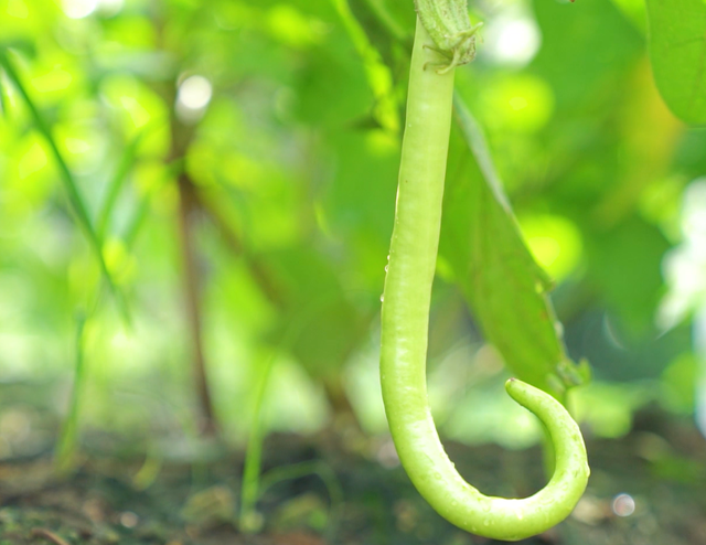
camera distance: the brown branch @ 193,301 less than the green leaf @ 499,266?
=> no
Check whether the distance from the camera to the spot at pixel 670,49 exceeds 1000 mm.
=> no
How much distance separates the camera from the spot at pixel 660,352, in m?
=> 1.189 m
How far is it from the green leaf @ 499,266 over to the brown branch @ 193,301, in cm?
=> 42.9 cm
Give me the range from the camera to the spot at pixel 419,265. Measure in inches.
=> 15.8 in
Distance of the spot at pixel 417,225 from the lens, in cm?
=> 39.9 cm
